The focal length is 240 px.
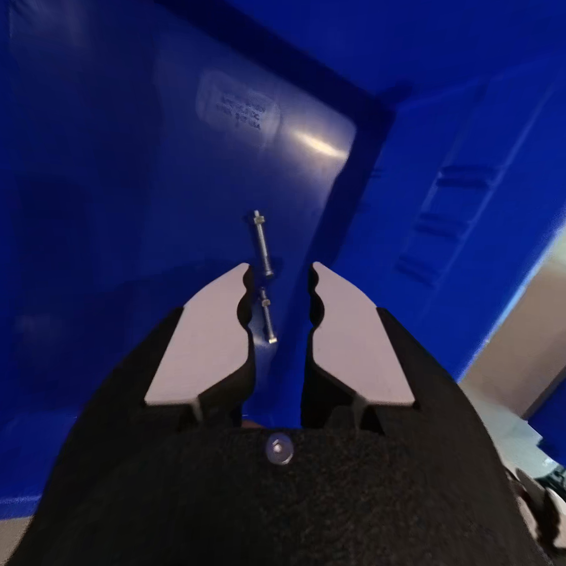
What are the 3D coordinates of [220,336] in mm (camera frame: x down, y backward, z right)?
(18, -80, -21)

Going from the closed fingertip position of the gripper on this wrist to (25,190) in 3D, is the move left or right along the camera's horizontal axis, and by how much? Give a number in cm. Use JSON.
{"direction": "left", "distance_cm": 12.4}

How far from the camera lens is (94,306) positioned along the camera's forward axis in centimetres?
14.6

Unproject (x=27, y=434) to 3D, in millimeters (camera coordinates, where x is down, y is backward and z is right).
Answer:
(100, -156, -168)

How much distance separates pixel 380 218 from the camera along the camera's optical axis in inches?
5.85

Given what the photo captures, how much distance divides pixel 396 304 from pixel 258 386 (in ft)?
0.46

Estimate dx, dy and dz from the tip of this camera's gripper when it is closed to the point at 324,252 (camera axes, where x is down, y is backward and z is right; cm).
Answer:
(-1.3, -3.3, 3.2)

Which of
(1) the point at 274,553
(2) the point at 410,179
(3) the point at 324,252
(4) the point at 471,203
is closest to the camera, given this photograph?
(1) the point at 274,553

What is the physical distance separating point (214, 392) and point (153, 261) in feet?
0.36

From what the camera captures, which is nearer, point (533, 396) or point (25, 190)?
point (25, 190)

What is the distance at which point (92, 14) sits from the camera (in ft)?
0.33

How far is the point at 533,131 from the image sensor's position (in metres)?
0.09

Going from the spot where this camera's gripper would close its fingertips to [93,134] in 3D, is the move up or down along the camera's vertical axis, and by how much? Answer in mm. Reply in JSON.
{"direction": "up", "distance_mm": 62}

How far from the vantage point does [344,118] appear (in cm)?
14.4

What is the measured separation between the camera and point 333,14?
98 mm

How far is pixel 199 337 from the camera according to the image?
0.262 ft

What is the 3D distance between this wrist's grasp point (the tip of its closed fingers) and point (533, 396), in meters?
0.51

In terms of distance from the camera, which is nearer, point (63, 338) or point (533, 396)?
point (63, 338)

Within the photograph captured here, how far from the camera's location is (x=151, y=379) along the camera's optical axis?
0.07 m

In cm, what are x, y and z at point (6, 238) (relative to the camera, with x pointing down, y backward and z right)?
(-2.3, -11.9, -13.9)

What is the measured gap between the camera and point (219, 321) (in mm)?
86

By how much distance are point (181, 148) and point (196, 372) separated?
0.12m

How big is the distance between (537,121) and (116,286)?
0.21 m

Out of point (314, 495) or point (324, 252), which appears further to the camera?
point (324, 252)

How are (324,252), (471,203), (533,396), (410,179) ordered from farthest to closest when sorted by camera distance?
(533,396), (324,252), (410,179), (471,203)

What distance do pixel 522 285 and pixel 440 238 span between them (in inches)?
1.46

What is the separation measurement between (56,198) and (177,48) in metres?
0.09
